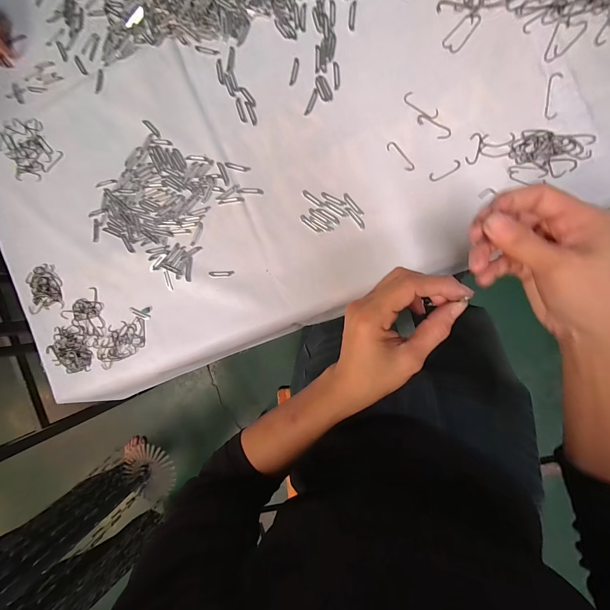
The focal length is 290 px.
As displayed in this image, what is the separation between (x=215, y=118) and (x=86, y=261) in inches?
10.67

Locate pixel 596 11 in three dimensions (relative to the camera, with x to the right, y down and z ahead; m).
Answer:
(0.292, -0.294, 0.291)

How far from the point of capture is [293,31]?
13.75 inches

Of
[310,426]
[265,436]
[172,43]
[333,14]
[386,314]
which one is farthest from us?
[172,43]

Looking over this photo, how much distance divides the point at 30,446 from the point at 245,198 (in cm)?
137.8

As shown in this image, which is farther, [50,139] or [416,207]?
[50,139]

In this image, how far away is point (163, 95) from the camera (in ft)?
1.266

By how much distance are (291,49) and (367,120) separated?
129 millimetres

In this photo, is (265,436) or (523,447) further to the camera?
(523,447)

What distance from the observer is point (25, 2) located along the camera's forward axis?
1.314ft

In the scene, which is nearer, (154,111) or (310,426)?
(310,426)

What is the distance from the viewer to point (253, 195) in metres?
0.376

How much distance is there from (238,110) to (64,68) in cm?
25.9

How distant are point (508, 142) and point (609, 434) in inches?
11.47

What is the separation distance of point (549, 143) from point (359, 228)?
0.212 metres

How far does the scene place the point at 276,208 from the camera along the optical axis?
37.2 centimetres

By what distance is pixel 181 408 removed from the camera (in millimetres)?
1288

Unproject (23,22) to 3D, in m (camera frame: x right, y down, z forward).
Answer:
(-0.394, -0.396, 0.406)

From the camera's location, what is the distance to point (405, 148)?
33.8 cm

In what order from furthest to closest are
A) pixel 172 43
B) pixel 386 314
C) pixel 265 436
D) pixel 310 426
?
1. pixel 172 43
2. pixel 265 436
3. pixel 310 426
4. pixel 386 314

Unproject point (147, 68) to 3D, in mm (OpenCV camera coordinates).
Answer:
(-209, -313, 384)

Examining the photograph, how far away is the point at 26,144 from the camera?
418 millimetres

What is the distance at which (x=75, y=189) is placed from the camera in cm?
41.7
